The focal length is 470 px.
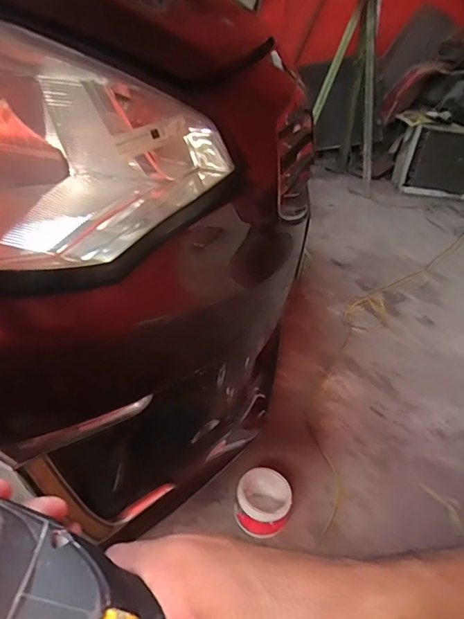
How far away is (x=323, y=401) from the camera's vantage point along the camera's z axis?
122.3 cm

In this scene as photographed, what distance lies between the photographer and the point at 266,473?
946mm

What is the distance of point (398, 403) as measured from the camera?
124.4 cm

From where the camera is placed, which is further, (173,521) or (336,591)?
(173,521)

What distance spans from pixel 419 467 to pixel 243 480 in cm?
43.1

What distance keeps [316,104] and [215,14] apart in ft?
4.766

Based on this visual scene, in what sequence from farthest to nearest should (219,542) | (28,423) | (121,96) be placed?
(28,423) → (121,96) → (219,542)

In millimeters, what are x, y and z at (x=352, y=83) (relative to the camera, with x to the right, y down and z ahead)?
(671, -1255, 2583)

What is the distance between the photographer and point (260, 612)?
21.8 centimetres

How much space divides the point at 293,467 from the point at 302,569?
81.7 centimetres

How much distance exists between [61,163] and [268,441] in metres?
0.764

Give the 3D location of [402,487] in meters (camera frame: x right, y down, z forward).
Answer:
(0.380, 0.397, 1.041)

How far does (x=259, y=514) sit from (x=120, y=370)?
40.0 cm

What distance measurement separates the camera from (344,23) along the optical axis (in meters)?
2.395

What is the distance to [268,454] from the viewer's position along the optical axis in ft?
3.377

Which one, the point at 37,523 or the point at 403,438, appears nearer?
the point at 37,523

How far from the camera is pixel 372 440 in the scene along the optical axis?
1.151m

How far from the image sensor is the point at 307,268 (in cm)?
174.4

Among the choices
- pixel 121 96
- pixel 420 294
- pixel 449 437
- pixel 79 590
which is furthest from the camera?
pixel 420 294

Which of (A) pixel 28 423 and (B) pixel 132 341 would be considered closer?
(A) pixel 28 423

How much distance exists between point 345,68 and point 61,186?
2.471 meters

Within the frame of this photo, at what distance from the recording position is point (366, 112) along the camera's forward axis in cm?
256.6

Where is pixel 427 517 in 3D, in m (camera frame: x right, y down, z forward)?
(0.419, 0.445, 0.996)
